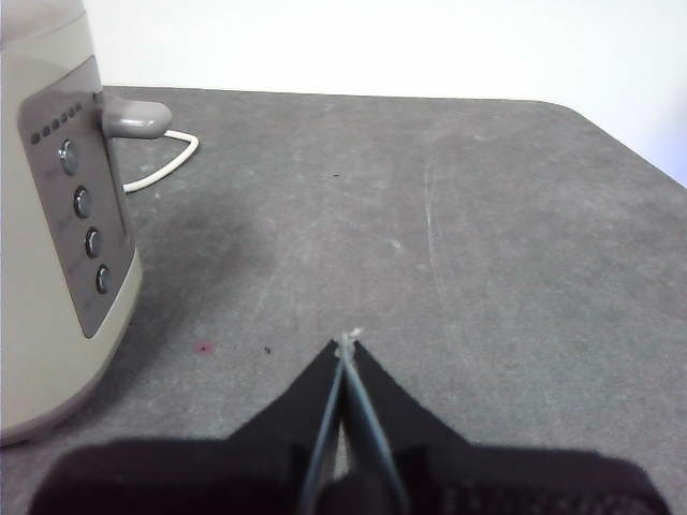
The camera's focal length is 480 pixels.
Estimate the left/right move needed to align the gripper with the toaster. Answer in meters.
Left: 0.117 m
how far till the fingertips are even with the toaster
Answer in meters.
0.073 m
